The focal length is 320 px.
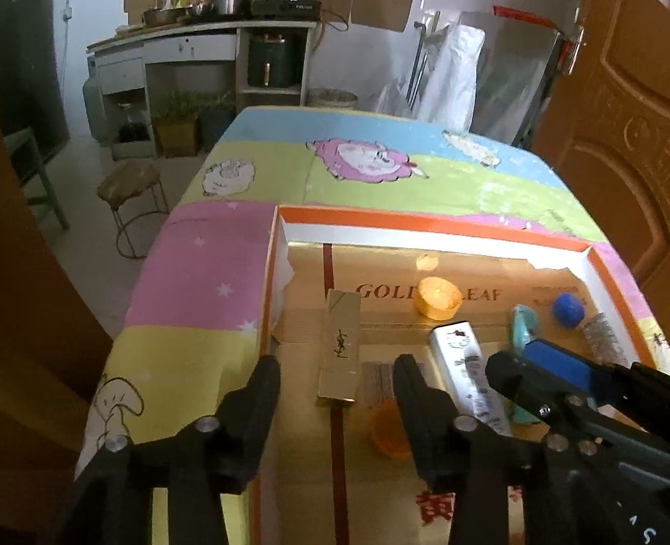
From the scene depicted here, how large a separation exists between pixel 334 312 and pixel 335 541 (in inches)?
4.50

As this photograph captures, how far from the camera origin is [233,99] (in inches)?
54.98

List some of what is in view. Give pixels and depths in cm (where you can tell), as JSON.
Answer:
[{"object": "orange cap", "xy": [438, 300], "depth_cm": 19.1}, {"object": "brown door", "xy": [653, 101]}, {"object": "orange-rimmed tray", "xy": [446, 225], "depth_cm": 22.2}, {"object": "cartoon sheep cloth", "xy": [369, 163], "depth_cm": 33.3}, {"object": "gold box", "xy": [340, 349], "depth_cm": 14.9}, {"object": "kitchen counter", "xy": [188, 30], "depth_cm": 99.3}]

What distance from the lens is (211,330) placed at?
17.1cm

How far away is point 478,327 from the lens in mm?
190

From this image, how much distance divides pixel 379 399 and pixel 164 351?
0.121 meters

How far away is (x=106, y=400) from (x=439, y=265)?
23.7 cm

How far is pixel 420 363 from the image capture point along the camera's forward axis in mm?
168

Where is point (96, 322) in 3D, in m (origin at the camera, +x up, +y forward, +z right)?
(-0.030, 0.155, -0.149)

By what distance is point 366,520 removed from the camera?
0.368 ft

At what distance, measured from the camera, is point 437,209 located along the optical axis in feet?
0.935

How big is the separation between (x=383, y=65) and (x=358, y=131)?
62.75 inches

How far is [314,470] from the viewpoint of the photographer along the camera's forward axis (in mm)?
126

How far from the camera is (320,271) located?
8.26 inches

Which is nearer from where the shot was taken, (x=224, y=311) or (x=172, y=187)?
(x=224, y=311)

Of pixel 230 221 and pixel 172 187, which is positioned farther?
pixel 172 187

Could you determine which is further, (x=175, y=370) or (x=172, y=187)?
(x=172, y=187)

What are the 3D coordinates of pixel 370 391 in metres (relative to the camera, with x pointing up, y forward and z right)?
(-0.061, 0.154, 0.018)
